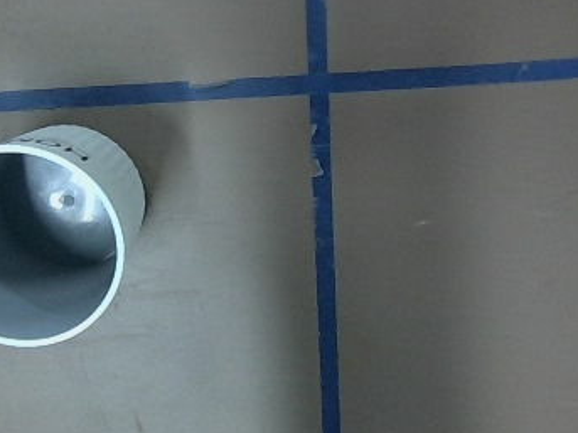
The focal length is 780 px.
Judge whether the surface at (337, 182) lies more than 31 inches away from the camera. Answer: No.
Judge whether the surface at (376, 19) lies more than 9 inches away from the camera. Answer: Yes.
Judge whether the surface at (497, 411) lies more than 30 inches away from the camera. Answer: No.
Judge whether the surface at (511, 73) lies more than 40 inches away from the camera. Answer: No.
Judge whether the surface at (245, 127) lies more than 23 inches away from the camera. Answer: No.
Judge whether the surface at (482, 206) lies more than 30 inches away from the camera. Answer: No.
